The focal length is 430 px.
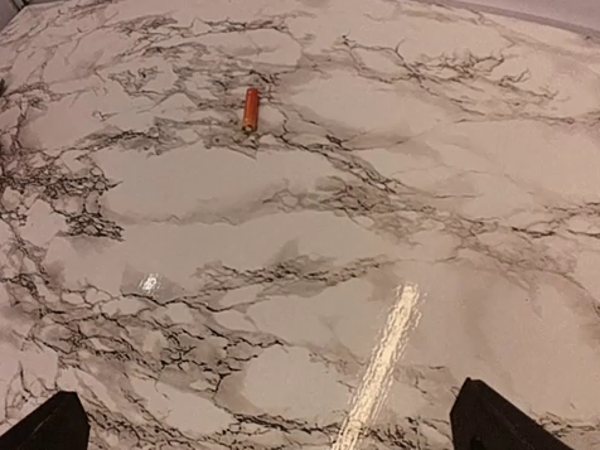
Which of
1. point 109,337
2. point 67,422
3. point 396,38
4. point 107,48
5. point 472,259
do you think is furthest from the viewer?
point 107,48

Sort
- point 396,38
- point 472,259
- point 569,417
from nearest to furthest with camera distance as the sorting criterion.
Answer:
point 569,417, point 472,259, point 396,38

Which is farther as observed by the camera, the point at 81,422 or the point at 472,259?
the point at 472,259

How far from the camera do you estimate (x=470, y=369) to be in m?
0.227

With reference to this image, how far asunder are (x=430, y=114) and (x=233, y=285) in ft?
0.630

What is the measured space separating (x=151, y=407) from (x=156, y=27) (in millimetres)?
411

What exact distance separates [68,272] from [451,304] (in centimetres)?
28.1

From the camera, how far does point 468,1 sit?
38.2 centimetres

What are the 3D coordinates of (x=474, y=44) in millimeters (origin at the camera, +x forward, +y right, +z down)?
(341, 157, -156)

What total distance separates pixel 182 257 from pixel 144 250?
3.4 centimetres

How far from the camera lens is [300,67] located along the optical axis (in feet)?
1.203

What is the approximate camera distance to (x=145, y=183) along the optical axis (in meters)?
0.338

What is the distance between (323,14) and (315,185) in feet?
0.675

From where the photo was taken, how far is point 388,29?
0.370m

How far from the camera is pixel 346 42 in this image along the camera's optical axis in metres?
0.372

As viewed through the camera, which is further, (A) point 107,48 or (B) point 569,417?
(A) point 107,48

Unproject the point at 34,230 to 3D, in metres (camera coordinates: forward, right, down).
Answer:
(0.341, -0.238, 0.007)

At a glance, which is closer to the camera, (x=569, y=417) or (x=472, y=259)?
(x=569, y=417)

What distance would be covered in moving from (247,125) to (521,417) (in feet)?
0.978

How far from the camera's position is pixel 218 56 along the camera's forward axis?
399mm

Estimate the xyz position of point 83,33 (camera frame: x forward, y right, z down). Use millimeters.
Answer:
(493, -288, -256)

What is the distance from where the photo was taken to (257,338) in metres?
0.260

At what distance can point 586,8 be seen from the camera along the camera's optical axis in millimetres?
326
